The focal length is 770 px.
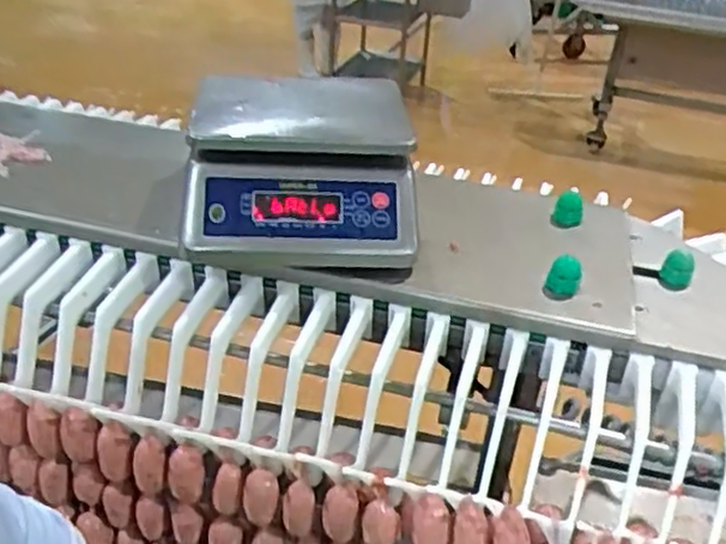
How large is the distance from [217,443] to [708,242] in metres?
0.61

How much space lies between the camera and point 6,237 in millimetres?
825

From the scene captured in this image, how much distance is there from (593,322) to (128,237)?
0.47m

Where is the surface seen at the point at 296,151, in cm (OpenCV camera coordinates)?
(-6.4, -11.7, 74.5)

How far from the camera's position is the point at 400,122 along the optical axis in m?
0.85

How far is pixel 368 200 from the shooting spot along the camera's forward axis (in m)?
0.75

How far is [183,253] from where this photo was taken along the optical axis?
2.473 ft

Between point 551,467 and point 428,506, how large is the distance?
49.7 cm

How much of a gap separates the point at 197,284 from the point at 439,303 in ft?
0.82

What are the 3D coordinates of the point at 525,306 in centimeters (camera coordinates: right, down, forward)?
(15.6, 3.3, 73.9)

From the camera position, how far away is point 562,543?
0.66 m

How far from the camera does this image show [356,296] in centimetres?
74.6

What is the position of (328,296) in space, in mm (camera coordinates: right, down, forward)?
(-33, 24, 748)

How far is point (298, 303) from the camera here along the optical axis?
2.535 ft

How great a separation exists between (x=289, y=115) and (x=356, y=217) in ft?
0.57

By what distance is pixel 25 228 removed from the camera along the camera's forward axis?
817 millimetres

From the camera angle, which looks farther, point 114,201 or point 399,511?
point 114,201

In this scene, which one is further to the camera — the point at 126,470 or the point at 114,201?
the point at 114,201

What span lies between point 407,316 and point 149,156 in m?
0.40

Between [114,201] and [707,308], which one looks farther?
[114,201]

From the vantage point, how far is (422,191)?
0.94 metres
